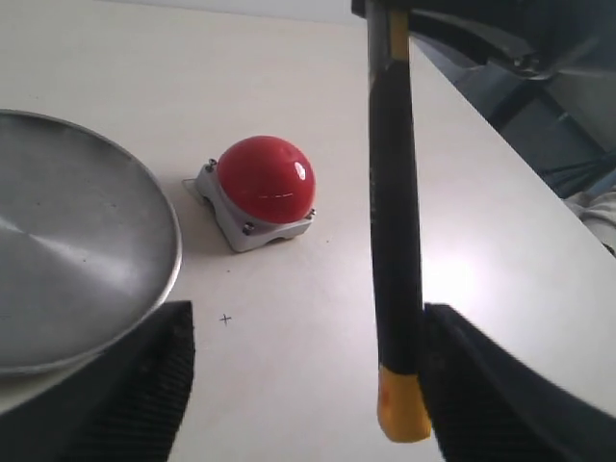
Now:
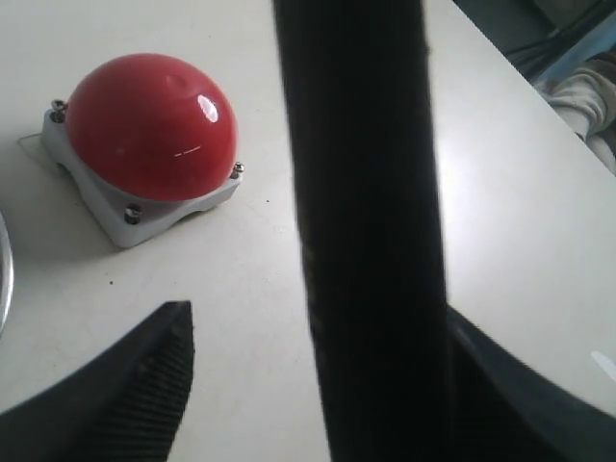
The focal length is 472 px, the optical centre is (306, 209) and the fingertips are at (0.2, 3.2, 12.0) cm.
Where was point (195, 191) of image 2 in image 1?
[286, 219]
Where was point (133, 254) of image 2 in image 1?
[242, 257]
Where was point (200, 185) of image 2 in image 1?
[289, 217]
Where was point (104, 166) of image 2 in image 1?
[236, 196]
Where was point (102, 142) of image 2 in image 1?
[237, 182]
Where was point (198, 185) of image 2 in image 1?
[288, 217]
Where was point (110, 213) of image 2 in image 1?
[234, 226]
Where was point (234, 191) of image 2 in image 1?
[307, 228]
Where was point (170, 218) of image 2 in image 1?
[268, 236]
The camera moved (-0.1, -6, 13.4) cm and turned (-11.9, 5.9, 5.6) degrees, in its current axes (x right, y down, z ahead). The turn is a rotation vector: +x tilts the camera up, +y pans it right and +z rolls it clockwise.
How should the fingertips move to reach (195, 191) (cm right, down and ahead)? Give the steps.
Match in image 1: (286, 219)
Lens distortion: small
Corrected for the turn = (286, 219) rotated by (11.9, -5.9, -5.6) degrees = (232, 124)
Shift in y = 124 - 191 = -67 px
Pixels from centre = 124 - 209 = -85 px
Depth = (focal length * move down - pixels from centre * move ahead) / shift = (472 * (-6) - (-85) * 13.4) / (-67) = (-2832 - (-1139)) / (-67) = -1693 / (-67) = 25.3 cm
Right of the camera = (x - centre x) * depth / focal length = (195 - 306) * 25.3 / 472 = -5.9 cm
Down from the camera = (y - centre y) * depth / focal length = (191 - 209) * 25.3 / 472 = -1.0 cm
Offset = (right, down, depth) - fingertips = (-5.9, -1.0, 25.3) - (0.2, 3.2, 12.0) = (-6.1, -4.2, 13.3) cm
Is that point where the fingertips would close? no
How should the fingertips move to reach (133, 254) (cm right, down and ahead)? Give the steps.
Match in image 1: (242, 257)
Lens distortion: small
Corrected for the turn = (242, 257) rotated by (11.9, -5.9, -5.6) degrees = (192, 167)
Shift in y = 167 - 254 = -87 px
Pixels from centre = 167 - 209 = -42 px
Depth = (focal length * move down - pixels from centre * move ahead) / shift = (472 * (-6) - (-42) * 13.4) / (-87) = (-2832 - (-562.8)) / (-87) = -2269.2 / (-87) = 26.1 cm
Right of the camera = (x - centre x) * depth / focal length = (133 - 306) * 26.1 / 472 = -9.6 cm
Down from the camera = (y - centre y) * depth / focal length = (254 - 209) * 26.1 / 472 = 2.5 cm
Offset = (right, down, depth) - fingertips = (-9.6, 2.5, 26.1) - (0.2, 3.2, 12.0) = (-9.8, -0.7, 14.1) cm
Is that point where the fingertips would close? no
